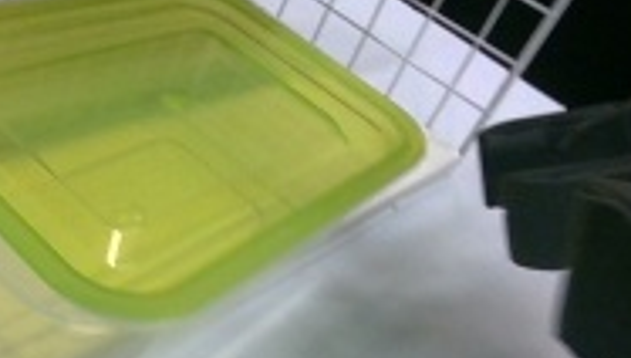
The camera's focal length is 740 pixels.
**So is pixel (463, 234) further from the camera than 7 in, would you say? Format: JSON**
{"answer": true}

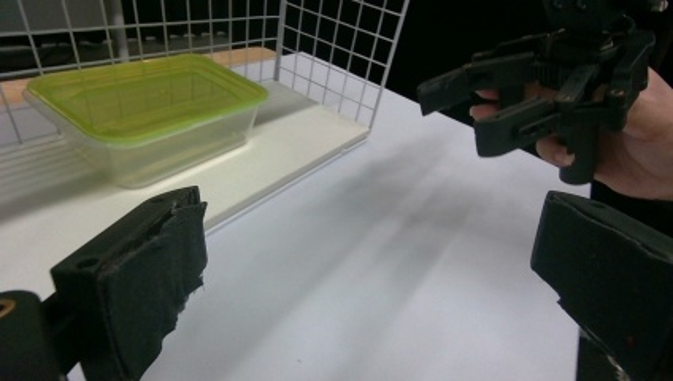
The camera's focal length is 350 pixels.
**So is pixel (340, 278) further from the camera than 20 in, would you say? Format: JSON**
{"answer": false}

